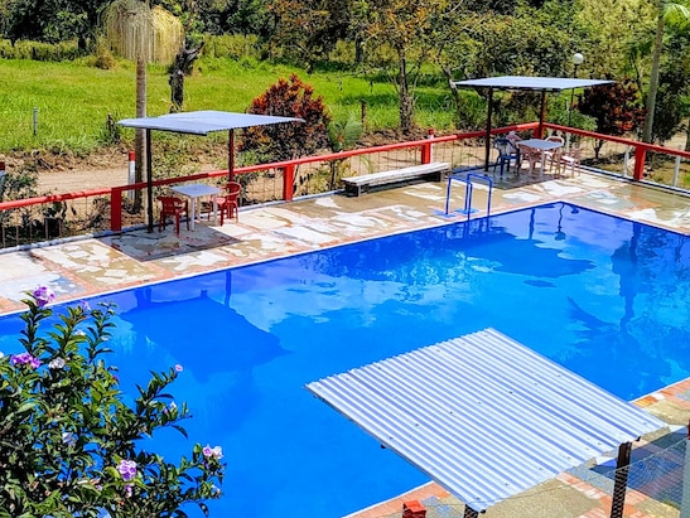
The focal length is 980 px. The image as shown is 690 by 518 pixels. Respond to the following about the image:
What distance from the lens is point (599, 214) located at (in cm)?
1928

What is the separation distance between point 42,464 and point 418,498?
5563mm

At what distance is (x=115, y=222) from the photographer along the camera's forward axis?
1650 centimetres

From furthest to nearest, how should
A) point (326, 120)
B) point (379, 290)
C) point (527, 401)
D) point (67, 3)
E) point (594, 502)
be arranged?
point (67, 3) → point (326, 120) → point (379, 290) → point (594, 502) → point (527, 401)

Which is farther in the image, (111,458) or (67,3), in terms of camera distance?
(67,3)

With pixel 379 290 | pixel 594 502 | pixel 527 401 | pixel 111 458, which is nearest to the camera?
pixel 111 458

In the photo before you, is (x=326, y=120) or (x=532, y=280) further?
(x=326, y=120)

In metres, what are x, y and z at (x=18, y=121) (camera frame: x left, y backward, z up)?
(8.68, -25.01, 3.64)

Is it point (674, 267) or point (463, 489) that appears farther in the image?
point (674, 267)

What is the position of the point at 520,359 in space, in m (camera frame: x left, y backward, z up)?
(-1.28, -7.56, -0.74)

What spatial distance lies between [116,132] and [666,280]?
12.9 metres

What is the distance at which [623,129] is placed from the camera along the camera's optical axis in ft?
80.9

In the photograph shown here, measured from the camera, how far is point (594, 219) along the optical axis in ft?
63.1

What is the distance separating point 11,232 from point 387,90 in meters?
19.7

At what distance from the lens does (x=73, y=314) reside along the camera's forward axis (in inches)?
191

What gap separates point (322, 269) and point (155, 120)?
12.0ft

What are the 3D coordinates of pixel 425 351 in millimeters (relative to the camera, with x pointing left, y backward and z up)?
(-595, -7629, -690)

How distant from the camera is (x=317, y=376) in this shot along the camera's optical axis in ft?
41.5

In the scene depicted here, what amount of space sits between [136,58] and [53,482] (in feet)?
39.3

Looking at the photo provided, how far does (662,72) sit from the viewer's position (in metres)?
25.0

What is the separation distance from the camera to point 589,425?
6.69m

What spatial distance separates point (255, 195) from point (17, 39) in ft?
82.7

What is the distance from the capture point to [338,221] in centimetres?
1784
